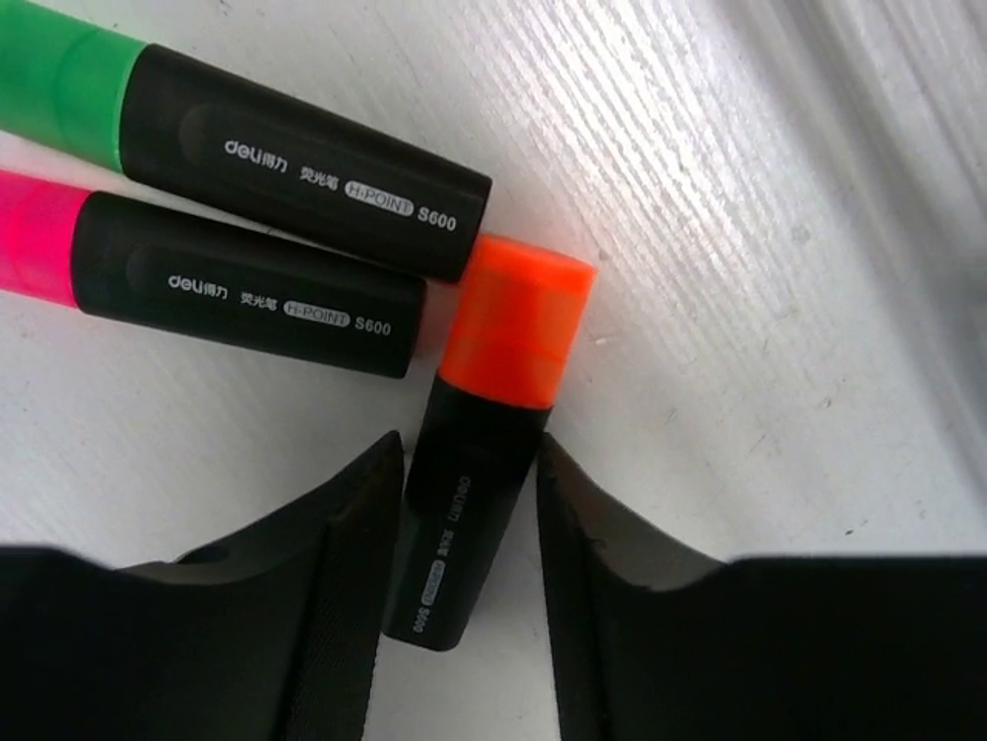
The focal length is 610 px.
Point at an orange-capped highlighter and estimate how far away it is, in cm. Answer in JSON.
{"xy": [517, 317], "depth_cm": 12.2}
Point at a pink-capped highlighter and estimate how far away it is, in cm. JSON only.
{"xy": [232, 286], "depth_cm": 12.7}
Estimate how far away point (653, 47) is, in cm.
12.2
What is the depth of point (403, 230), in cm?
12.4
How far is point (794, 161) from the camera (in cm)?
12.7
